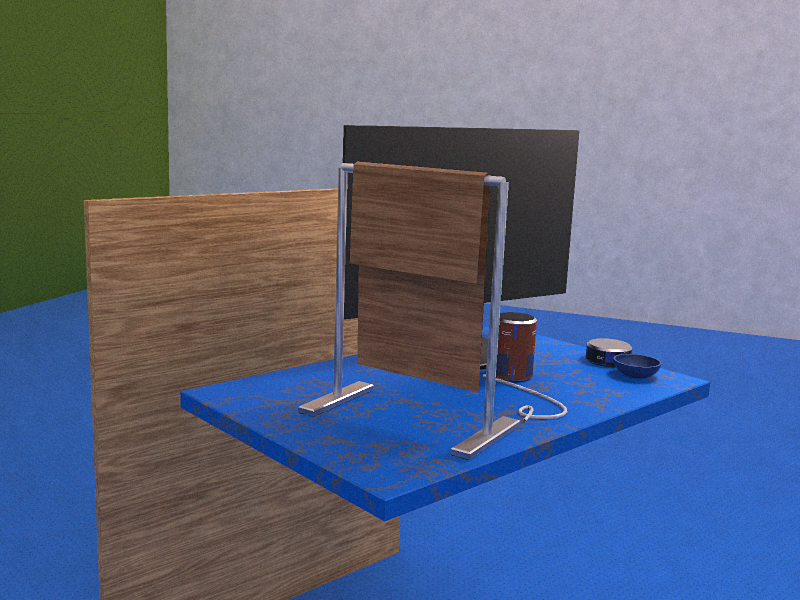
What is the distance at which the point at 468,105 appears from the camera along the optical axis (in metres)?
5.063

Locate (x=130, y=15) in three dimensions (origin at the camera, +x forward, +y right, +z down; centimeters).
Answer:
(529.1, -162.6, -171.7)

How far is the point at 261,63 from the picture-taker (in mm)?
5458

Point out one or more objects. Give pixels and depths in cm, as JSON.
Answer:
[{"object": "bowl", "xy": [637, 365], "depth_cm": 162.5}]

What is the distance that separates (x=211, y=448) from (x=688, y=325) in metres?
3.637

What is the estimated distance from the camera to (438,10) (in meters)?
5.015

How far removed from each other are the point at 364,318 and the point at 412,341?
0.091m

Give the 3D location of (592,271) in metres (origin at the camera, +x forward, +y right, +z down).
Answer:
(5.004, 1.099, -0.163)

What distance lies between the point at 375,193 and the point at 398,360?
0.256 metres

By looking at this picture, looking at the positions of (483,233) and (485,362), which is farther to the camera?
(485,362)

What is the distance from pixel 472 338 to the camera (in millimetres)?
1258

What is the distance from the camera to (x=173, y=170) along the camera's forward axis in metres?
5.827

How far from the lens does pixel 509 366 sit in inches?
59.89

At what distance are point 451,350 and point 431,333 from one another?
4.0cm

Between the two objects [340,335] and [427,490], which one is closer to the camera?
[427,490]

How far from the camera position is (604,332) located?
4.688 metres

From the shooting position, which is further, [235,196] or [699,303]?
[699,303]

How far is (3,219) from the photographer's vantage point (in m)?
4.527
